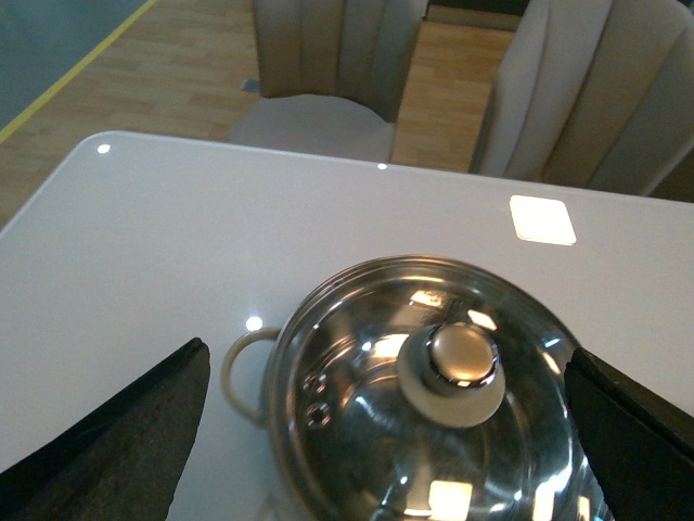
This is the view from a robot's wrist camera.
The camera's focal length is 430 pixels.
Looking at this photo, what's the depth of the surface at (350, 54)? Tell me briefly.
It's about 1.298 meters away.
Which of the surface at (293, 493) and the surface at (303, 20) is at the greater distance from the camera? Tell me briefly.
the surface at (303, 20)
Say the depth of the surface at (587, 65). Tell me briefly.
About 0.921 meters from the camera.
